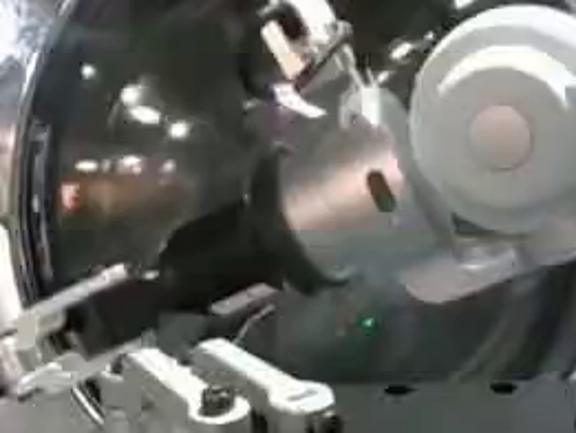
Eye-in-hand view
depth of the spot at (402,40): 52.5 cm
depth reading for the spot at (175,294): 34.0 cm
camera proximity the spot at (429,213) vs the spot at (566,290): the spot at (429,213)
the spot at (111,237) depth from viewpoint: 47.7 cm
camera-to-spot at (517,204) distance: 27.0 cm
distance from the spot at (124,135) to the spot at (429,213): 24.3 cm
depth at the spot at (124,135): 47.6 cm
